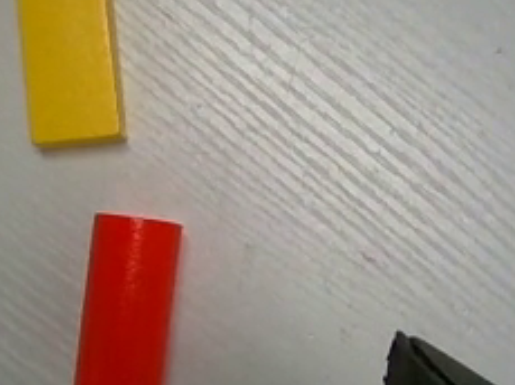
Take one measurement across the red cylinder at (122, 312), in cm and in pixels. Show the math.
Real size ≈ 2.3 cm
Endpoints: (84, 308), (169, 317)
Apparent size = √((169 - 84)² + (317 - 308)²) = 85 px
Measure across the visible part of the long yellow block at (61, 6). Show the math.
Real size ≈ 2.6 cm
Endpoints: (18, 11), (111, 2)
Apparent size = √((111 - 18)² + (11 - 2)²) = 93 px
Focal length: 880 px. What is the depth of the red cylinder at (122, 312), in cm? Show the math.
Distance = focal length × real size / apparent size = 880 × 2.3 / 85 = 23.8 cm
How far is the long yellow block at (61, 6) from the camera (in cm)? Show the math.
Distance = focal length × real size / apparent size = 880 × 2.6 / 93 = 24.6 cm
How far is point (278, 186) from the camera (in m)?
0.247
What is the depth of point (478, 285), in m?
0.242
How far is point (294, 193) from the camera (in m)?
0.246
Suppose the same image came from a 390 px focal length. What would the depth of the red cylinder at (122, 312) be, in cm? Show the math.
Distance = focal length × real size / apparent size = 390 × 2.3 / 85 = 10.6 cm
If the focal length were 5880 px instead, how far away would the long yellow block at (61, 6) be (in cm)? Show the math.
Distance = focal length × real size / apparent size = 5880 × 2.6 / 93 = 164.4 cm
